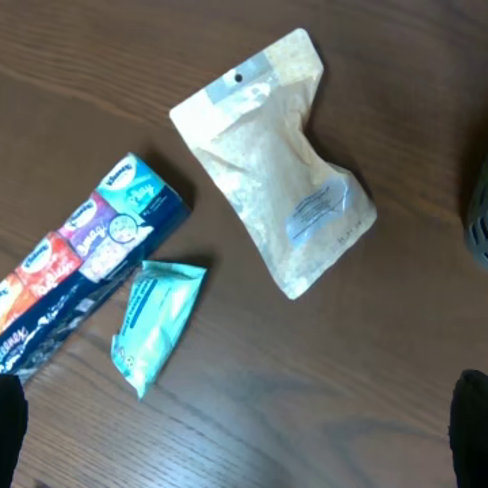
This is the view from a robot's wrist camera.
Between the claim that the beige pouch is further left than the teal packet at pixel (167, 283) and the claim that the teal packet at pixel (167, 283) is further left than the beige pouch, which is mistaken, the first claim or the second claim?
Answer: the first claim
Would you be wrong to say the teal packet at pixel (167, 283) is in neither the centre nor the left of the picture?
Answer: yes
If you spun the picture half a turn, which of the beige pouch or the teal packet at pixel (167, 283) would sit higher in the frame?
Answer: the teal packet
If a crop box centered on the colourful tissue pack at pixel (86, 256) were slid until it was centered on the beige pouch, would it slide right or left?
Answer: right
